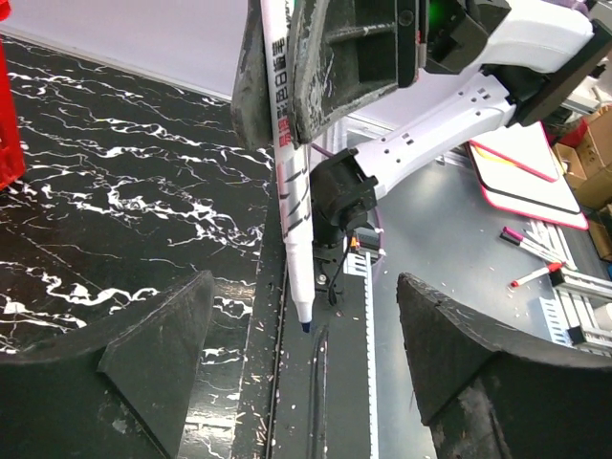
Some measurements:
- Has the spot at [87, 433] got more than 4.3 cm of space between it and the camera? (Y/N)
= Y.
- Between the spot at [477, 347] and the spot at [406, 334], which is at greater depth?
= spot at [406, 334]
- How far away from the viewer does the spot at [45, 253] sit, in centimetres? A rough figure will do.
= 43
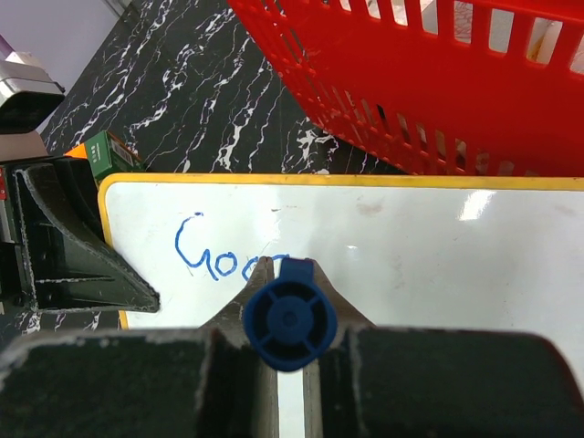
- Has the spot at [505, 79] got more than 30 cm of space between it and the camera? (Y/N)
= N.
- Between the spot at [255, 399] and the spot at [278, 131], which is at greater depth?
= spot at [278, 131]
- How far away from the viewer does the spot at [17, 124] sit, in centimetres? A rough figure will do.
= 23
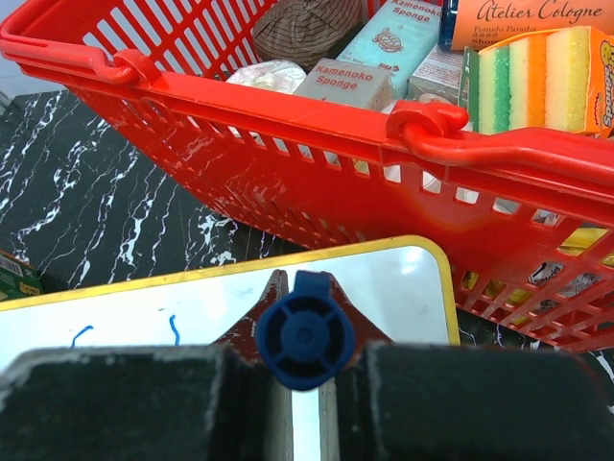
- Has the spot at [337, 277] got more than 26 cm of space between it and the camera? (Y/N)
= N.
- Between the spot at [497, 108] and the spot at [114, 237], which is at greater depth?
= spot at [114, 237]
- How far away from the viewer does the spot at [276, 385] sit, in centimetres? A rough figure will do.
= 7
